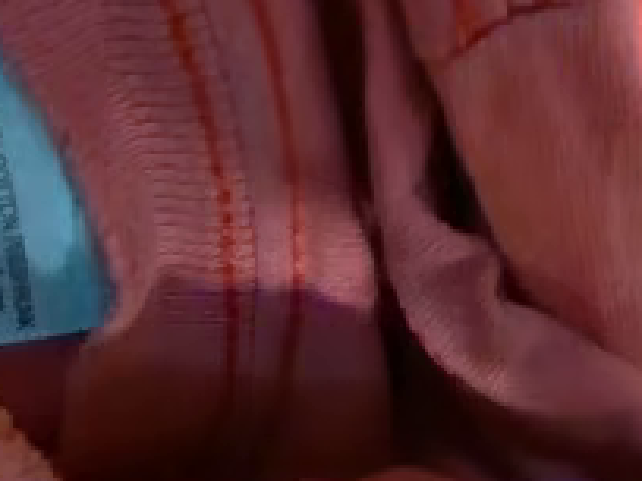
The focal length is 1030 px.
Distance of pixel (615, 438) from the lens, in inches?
3.9 inches

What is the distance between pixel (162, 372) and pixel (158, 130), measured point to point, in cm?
2.4 centimeters

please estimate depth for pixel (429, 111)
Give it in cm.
9.5 centimeters

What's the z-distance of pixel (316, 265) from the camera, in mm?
103 millimeters

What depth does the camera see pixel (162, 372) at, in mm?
107 millimeters

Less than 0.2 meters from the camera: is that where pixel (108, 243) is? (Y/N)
Y

